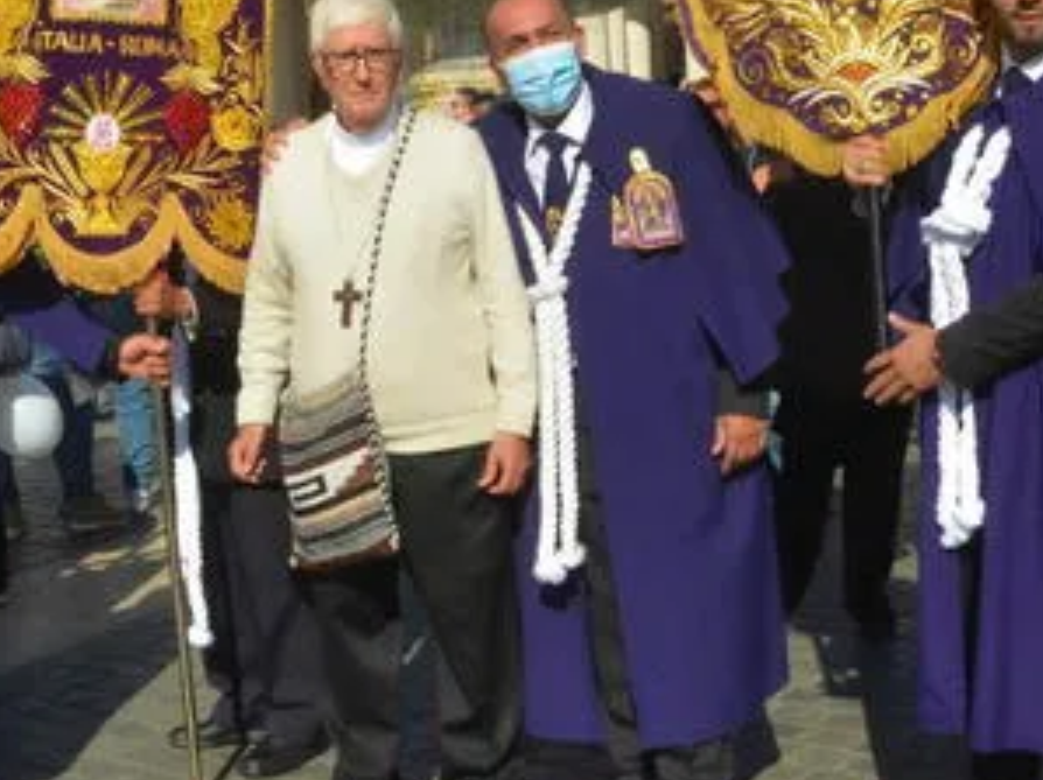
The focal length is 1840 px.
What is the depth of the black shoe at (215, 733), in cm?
652.3
